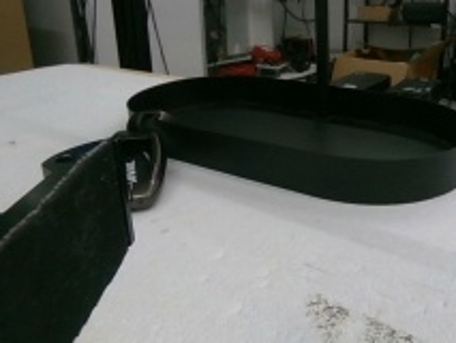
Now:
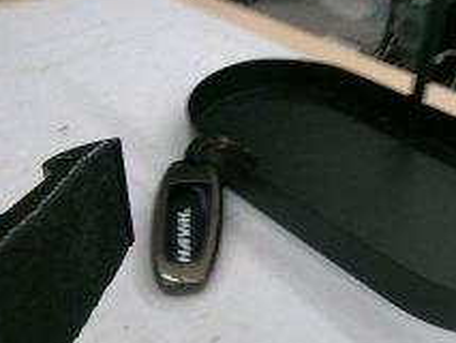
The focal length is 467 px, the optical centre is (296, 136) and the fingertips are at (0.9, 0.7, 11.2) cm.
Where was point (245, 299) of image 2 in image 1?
[189, 208]
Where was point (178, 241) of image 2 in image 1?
[126, 175]
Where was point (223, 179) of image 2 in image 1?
[164, 146]
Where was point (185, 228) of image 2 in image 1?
[132, 170]
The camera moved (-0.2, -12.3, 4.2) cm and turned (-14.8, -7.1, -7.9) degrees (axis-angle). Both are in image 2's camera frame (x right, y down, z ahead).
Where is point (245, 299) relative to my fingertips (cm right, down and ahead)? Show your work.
Same point in image 1: (189, 208)
Lens distortion: small
Without the rotation = (189, 208) rotated by (14.8, 7.1, 7.9) degrees = (248, 76)
Parallax in y = 76 - 299 = -223 px
Pixels from centre = 76 - 136 = -60 px
Depth = (focal length * move down - pixels from centre * move ahead) / parallax = (467 * (-12.3) - (-60) * 4.2) / (-223) = (-5744.1 - (-252)) / (-223) = -5492.1 / (-223) = 24.6 cm
Right of the camera = (x - centre x) * depth / focal length = (245 - 296) * 24.6 / 467 = -2.7 cm
Down from the camera = (y - centre y) * depth / focal length = (299 - 136) * 24.6 / 467 = 8.6 cm
From the fingertips = (right, down, depth) - fingertips = (-2.7, 8.6, 24.6) - (0.9, 0.7, 11.2) = (-3.6, 7.9, 13.4) cm
Would closing now pinch that exact spot? no
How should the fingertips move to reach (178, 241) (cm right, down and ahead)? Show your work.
Same point in image 1: (126, 175)
Lens distortion: small
Without the rotation = (126, 175) rotated by (14.8, 7.1, 7.9) degrees = (191, 35)
Parallax in y = 35 - 241 = -206 px
Pixels from centre = 35 - 136 = -101 px
Depth = (focal length * move down - pixels from centre * move ahead) / parallax = (467 * (-12.3) - (-101) * 4.2) / (-206) = (-5744.1 - (-424.2)) / (-206) = -5319.9 / (-206) = 25.8 cm
Right of the camera = (x - centre x) * depth / focal length = (178 - 296) * 25.8 / 467 = -6.5 cm
Down from the camera = (y - centre y) * depth / focal length = (241 - 136) * 25.8 / 467 = 5.8 cm
From the fingertips = (right, down, depth) - fingertips = (-6.5, 5.8, 25.8) - (0.9, 0.7, 11.2) = (-7.4, 5.1, 14.6) cm
Would closing now pinch that exact spot? no
